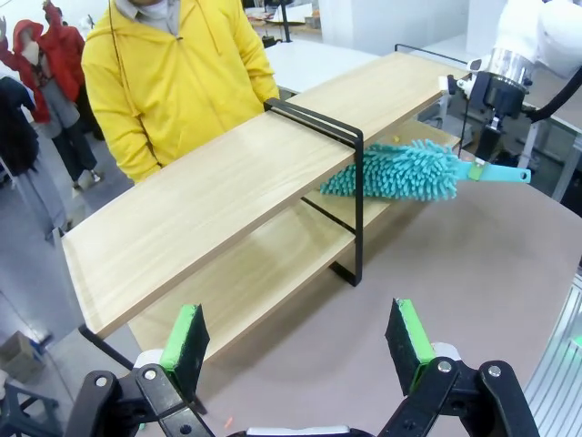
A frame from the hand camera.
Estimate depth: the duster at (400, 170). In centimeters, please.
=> 55 cm
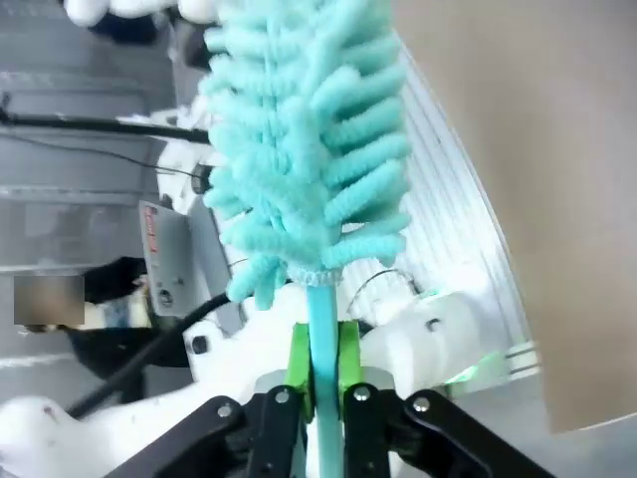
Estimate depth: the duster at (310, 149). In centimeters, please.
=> 10 cm
